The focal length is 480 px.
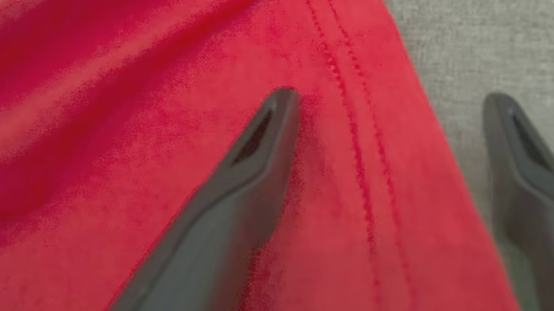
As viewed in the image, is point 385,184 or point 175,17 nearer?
point 385,184

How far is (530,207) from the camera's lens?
7.4 cm

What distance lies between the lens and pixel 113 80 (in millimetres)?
120

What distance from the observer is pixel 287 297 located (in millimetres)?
93

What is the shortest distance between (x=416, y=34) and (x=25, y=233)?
9.7 cm

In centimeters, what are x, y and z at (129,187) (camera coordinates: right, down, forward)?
(-3.1, 0.6, 11.4)

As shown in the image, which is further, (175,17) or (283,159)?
(175,17)

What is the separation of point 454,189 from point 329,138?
0.094ft

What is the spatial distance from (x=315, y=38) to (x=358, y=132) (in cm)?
2.9

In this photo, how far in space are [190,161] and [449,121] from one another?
0.057 m

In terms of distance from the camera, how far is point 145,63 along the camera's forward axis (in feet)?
0.395

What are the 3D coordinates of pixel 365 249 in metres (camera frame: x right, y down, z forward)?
(0.017, 0.018, 0.092)

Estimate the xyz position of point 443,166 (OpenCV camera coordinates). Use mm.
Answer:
(33, 3, 93)

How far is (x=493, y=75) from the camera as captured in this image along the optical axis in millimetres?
100

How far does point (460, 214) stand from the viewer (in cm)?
8.8

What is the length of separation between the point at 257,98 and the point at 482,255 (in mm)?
60

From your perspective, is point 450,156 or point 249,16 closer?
point 450,156

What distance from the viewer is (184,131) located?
0.115 metres

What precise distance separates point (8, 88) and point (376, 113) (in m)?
0.084

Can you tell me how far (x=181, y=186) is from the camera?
0.110 m

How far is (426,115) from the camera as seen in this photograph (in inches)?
3.85
